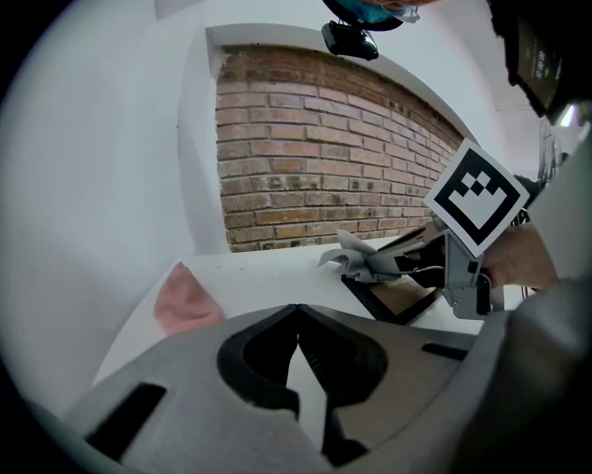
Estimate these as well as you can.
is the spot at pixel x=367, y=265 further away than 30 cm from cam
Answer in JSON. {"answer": false}
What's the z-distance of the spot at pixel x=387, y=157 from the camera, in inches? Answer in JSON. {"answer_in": 20.4}
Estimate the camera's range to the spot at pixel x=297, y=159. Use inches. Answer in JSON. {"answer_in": 17.6}
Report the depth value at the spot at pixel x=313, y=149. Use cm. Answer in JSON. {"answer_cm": 44.8}
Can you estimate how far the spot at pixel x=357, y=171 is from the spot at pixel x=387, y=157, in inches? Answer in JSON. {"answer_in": 7.4}
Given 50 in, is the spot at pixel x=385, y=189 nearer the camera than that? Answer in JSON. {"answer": true}
